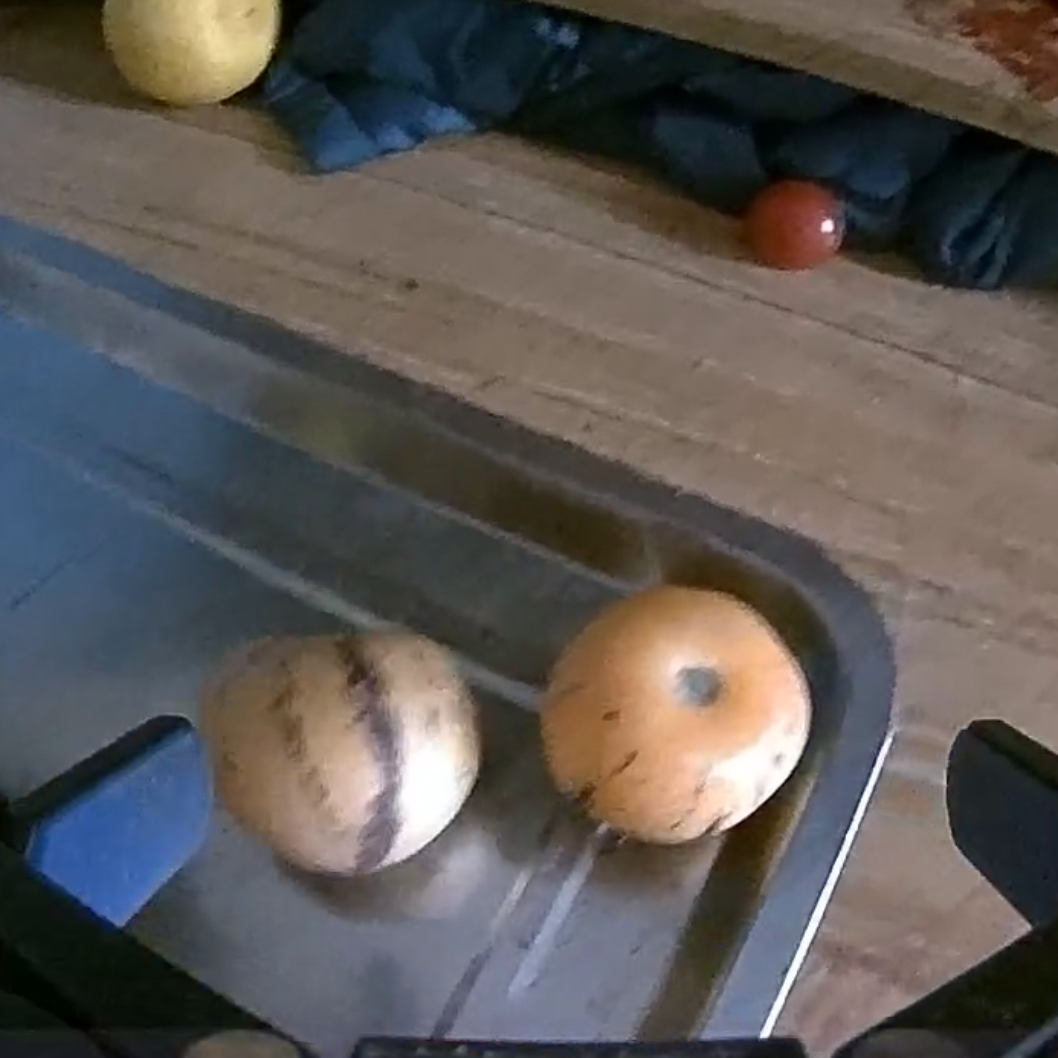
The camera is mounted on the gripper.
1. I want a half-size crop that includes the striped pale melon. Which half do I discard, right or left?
right
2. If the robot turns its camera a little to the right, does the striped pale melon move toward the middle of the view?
no
